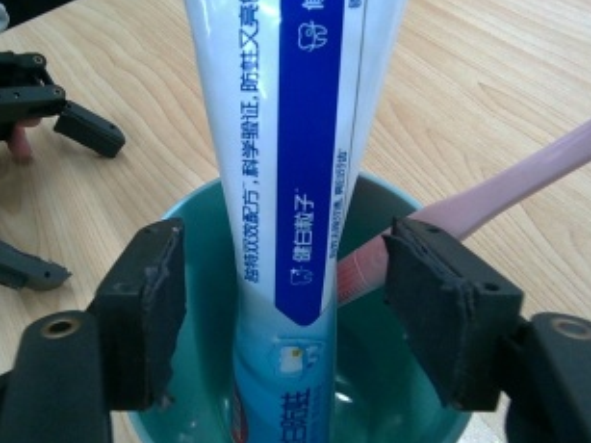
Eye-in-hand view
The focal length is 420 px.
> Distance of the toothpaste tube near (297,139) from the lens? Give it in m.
0.071 meters
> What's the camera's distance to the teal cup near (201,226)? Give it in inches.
4.6 inches
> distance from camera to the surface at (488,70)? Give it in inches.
11.5 inches
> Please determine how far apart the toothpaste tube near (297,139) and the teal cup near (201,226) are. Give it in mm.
56 millimeters
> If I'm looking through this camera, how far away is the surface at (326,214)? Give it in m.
0.076 meters
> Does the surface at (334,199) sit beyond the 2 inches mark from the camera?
yep
